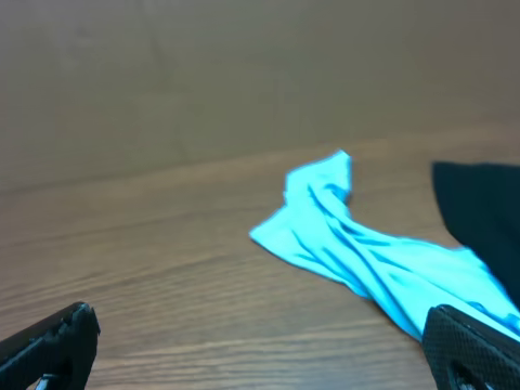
In a 1x2 grid whose cells are indexed by decreasing x, which cell contains the cloth seen at (401,271), column 0 or column 1? Answer: column 0
Going by the picture, should the cloth seen at (401,271) be shifted right or left to make it less off-centre? Answer: left
